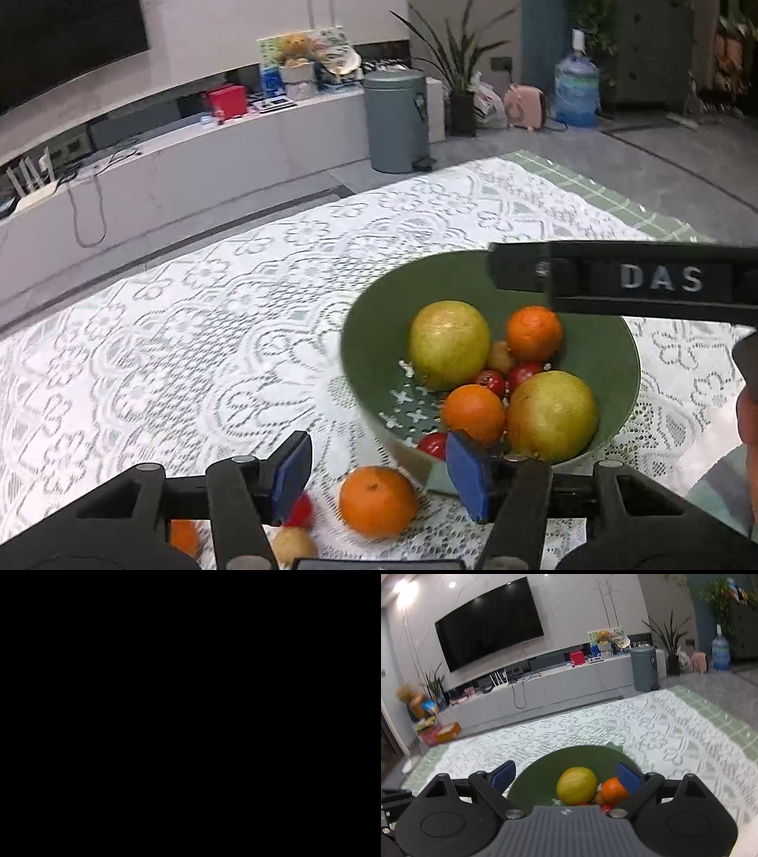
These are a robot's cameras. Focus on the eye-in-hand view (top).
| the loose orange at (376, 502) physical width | 5.0 centimetres. |
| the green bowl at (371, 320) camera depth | 31.6 centimetres. |
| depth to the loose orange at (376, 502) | 24.5 centimetres. |
